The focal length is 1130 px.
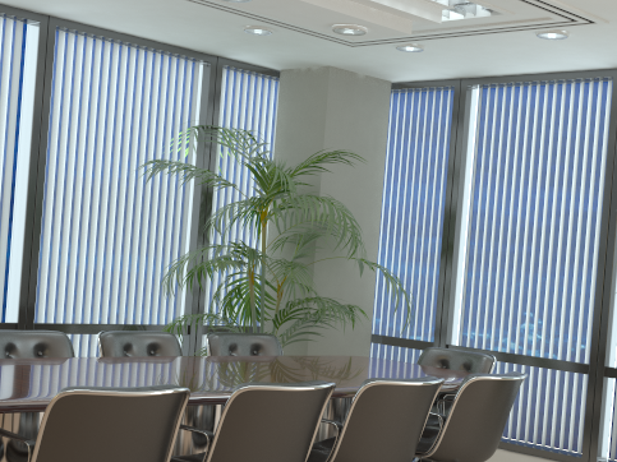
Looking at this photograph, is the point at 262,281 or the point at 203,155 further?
the point at 203,155

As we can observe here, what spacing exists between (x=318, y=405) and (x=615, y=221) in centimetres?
401

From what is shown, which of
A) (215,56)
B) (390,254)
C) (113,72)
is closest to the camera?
(113,72)

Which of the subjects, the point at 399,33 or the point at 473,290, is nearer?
the point at 399,33

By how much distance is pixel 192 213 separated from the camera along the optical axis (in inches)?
373

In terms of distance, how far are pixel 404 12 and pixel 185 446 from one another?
9.38 ft

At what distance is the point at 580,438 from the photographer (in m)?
8.63

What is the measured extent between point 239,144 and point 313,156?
66 centimetres

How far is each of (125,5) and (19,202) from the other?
5.53 ft

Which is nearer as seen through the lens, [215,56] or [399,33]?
[399,33]

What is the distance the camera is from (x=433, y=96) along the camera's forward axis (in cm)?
995

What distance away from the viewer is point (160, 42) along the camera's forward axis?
9061 millimetres

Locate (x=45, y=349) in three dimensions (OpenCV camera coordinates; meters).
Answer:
(-1.59, 0.72, 6.85)

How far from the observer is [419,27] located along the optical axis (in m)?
7.67

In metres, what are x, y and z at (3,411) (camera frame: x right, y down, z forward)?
(-1.26, 0.75, 4.64)

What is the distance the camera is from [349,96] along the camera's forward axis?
31.8 feet

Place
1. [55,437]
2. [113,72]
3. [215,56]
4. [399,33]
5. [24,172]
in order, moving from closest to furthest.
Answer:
[55,437] < [399,33] < [24,172] < [113,72] < [215,56]

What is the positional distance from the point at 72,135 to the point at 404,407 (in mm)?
4074

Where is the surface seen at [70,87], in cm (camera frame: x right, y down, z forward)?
(-181, -109, 867)

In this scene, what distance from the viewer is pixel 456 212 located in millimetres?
9518

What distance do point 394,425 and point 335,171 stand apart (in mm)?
4202

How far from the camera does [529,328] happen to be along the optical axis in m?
9.09

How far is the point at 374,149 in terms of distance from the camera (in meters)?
9.94
